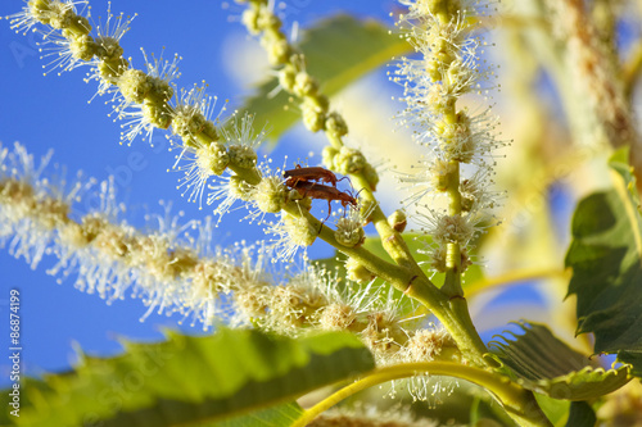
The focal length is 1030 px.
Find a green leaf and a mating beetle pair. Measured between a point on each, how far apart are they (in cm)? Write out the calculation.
Green leaf: at (328, 66), depth: about 23.6 cm
Mating beetle pair: at (317, 189), depth: about 14.6 cm
Offset in the image plane: about 3.1 cm
Depth offset = 23.6 - 14.6 = 9.0 cm
Straight-line distance = sqrt(offset in the image plane^2 + depth offset^2) = sqrt(3.1^2 + 9.0^2) = 9.5 cm
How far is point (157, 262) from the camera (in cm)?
15.7
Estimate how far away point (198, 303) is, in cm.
16.0
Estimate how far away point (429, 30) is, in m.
0.157
